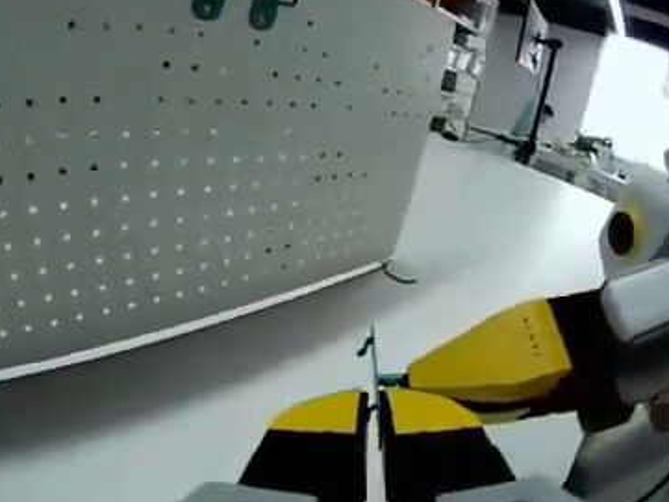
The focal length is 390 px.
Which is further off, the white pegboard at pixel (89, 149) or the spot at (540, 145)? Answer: The spot at (540, 145), by depth.
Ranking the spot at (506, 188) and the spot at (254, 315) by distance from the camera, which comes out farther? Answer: That's the spot at (506, 188).
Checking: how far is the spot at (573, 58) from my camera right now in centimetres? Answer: That's 412.0 cm.
